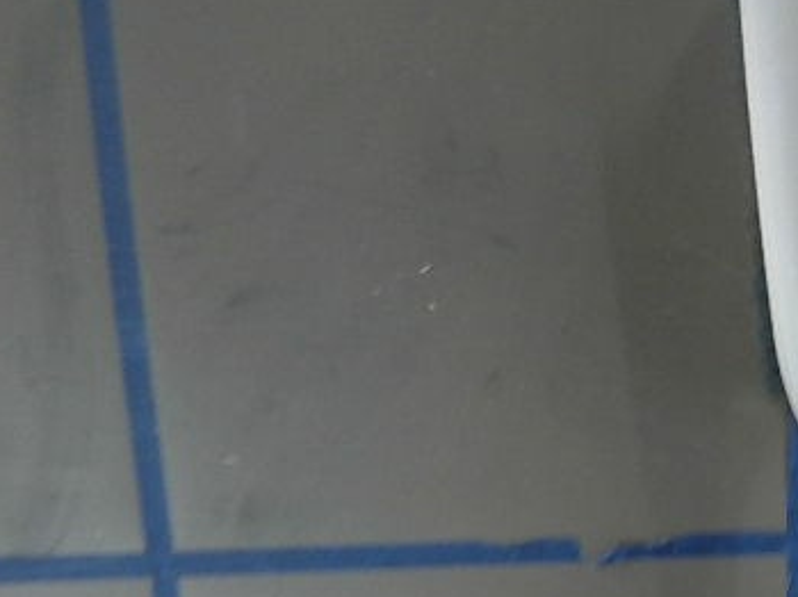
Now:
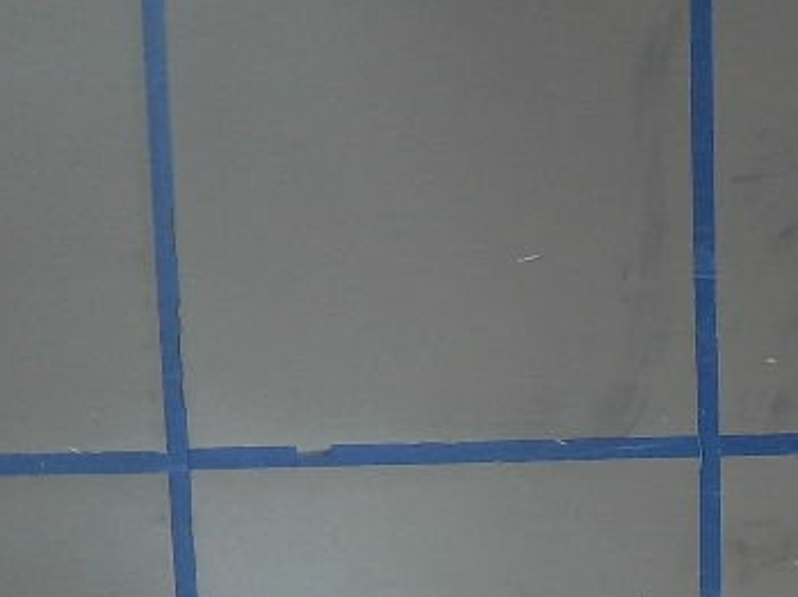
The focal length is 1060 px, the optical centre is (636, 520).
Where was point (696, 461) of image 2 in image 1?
[148, 582]
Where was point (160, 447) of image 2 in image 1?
out of view
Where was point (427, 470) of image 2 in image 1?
out of view
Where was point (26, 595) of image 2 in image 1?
out of view
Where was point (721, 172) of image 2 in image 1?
[143, 219]
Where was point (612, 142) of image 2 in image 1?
out of view
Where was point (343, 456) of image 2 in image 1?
out of view
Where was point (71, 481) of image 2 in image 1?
out of view
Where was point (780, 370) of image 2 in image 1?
[246, 472]
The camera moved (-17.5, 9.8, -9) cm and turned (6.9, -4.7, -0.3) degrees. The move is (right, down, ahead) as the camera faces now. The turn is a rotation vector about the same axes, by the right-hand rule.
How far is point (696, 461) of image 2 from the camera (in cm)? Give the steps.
Same point in image 1: (148, 582)
Lens distortion: small
Without the rotation = (148, 582) rotated by (-6.9, 4.7, 0.3) degrees = (243, 705)
Disparity in x = 243 - 696 = -453 px
Pixels from centre = 243 - 636 = -393 px
Depth = (focal length * move right - pixels from centre * move ahead) / disparity = (1060 * (-17.5) - (-393) * (-9)) / (-453) = (-18550 - 3537) / (-453) = -22087 / (-453) = 48.8 cm
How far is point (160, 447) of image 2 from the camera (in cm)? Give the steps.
Same point in image 1: out of view, so can't triangulate
Estimated depth: about 48.6 cm
